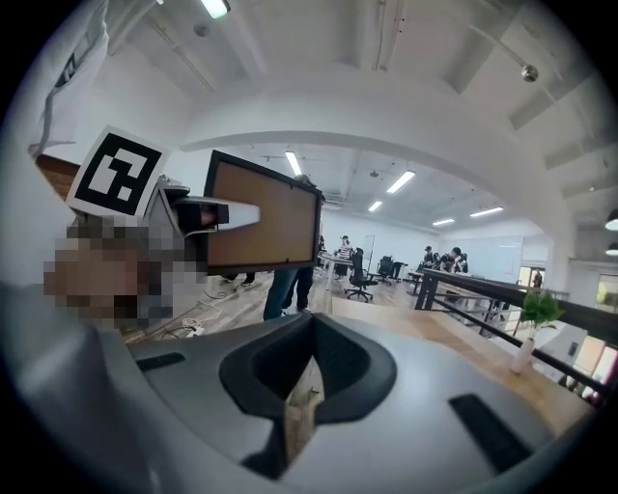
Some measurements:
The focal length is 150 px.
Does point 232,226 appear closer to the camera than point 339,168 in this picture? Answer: Yes
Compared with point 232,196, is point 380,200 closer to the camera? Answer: No
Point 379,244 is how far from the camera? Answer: Close to 489.9 cm.
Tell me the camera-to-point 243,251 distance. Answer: Approximately 18.4 cm.
